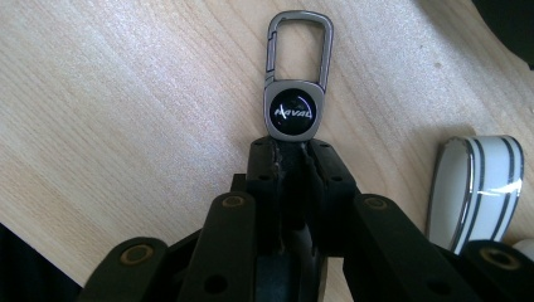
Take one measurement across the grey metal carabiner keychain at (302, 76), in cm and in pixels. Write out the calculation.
Actual size ≈ 2.1 cm
Endpoints: (265, 74), (327, 78)
Apparent size = √((327 − 265)² + (78 − 74)²) = 62 px
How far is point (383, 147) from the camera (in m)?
0.104
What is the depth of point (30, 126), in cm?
10.3
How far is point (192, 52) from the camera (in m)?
0.095
